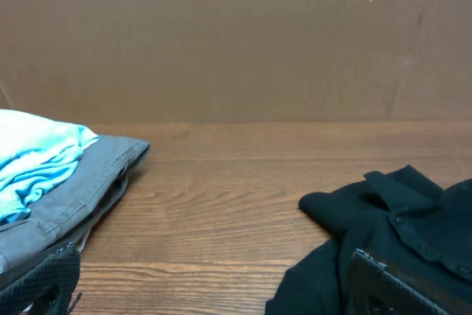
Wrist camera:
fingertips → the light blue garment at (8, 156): 0.312 m
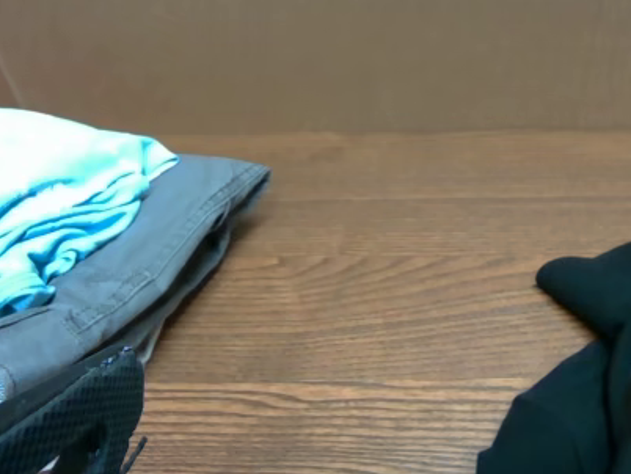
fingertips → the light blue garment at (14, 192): 0.312 m
